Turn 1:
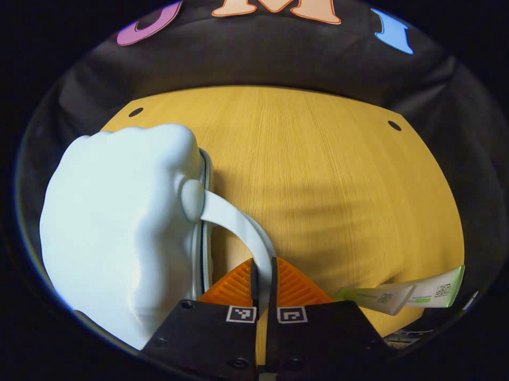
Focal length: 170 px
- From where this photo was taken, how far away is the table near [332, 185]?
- ~251 millimetres
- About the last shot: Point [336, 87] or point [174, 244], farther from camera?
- point [336, 87]
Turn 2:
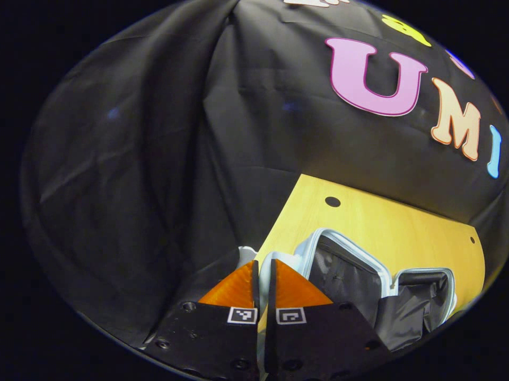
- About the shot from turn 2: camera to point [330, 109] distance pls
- ~428 millimetres
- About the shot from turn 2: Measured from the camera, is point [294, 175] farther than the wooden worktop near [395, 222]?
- yes
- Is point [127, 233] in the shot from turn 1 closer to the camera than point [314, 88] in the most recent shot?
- yes
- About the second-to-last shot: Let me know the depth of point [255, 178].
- ~259 millimetres
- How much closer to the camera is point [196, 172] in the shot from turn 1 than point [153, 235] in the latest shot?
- 305 millimetres
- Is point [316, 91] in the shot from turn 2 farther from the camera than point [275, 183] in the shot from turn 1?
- yes
